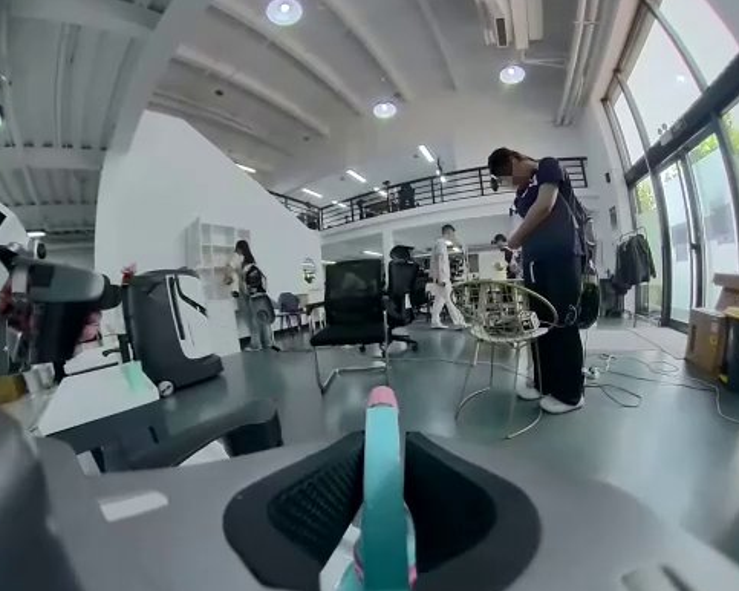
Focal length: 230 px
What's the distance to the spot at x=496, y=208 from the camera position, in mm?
Roughly 4557 mm.
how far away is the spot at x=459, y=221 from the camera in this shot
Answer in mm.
Close to 5352 mm.
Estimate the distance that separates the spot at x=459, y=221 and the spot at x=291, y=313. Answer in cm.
~438 cm
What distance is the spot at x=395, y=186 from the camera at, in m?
Estimated at 6.31 m.
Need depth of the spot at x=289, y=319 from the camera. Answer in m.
Looks like 4.19 m.
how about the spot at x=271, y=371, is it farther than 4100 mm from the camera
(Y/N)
N
